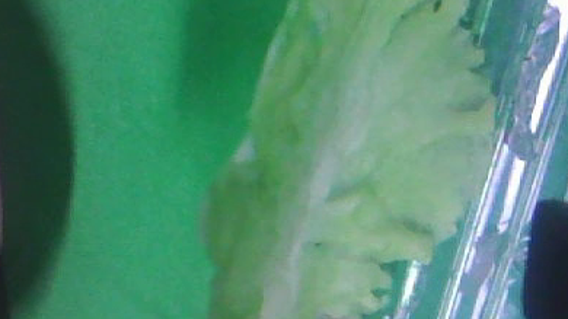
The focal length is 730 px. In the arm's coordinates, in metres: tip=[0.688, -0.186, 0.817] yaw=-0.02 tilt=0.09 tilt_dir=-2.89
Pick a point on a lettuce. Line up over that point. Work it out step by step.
Lettuce: at (357, 168)
Spot straight below the gripper: (253, 267)
Offset right in the image ≈ 0.021 m
Offset up in the image ≈ -0.009 m, after correcting for the viewing angle (in raw pixels, the point is above the landing spot)
Image right, in the arm's axes = (cos(yaw), sin(yaw)) = (cos(-0.02), sin(-0.02)) = (1.000, -0.020)
Image up, in the arm's axes = (-sin(yaw), cos(yaw)) = (0.020, 1.000)
Move = offset right * image right + offset up * image up = 0.021 * (1.000, -0.020) + (-0.009) * (0.020, 1.000) = (0.021, -0.009) m
New position = tip + move = (0.688, -0.186) + (0.021, -0.009) = (0.709, -0.195) m
Distance to move = sqrt(0.021^2 + (-0.009)^2) = 0.023 m
Lined up before moving (within 0.02 m)? 0.023 >= 0.02, so no
